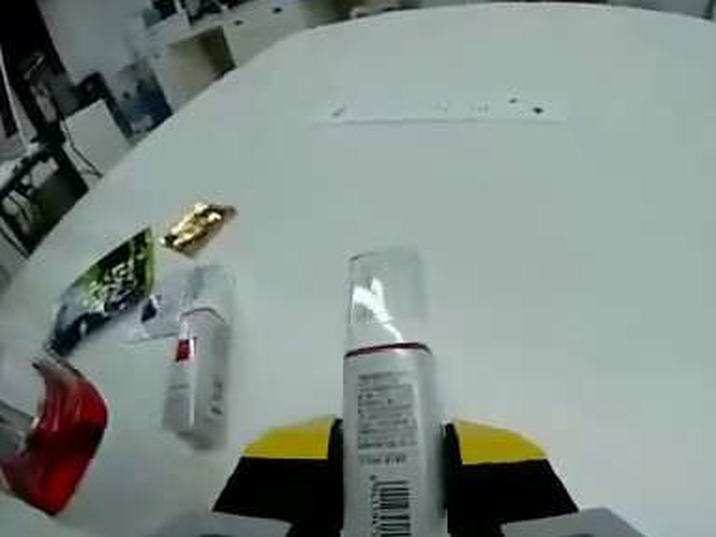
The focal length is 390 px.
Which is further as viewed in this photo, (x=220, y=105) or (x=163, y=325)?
(x=220, y=105)

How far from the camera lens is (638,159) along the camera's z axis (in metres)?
0.248

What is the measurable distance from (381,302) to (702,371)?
167 mm

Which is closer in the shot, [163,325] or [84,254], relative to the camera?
[163,325]

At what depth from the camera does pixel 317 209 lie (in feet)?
1.046

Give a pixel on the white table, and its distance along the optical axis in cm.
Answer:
(646,232), 20.3 cm

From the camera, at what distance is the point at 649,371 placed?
149mm

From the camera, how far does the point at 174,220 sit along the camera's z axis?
15.31 inches

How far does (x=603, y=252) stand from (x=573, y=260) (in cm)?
2.1

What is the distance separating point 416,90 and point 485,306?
0.324 metres

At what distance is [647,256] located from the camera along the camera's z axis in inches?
7.53

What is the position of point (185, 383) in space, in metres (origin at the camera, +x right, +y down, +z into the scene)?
(-0.096, 0.063, 0.197)

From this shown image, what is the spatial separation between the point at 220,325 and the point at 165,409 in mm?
67

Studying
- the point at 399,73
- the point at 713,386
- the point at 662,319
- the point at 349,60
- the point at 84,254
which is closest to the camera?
the point at 713,386

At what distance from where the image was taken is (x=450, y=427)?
0.103 metres

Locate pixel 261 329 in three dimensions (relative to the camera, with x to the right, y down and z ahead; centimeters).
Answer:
(-6.2, 3.9, 24.9)

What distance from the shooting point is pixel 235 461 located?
188 millimetres

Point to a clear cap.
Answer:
(386, 297)

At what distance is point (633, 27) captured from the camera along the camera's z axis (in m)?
0.468
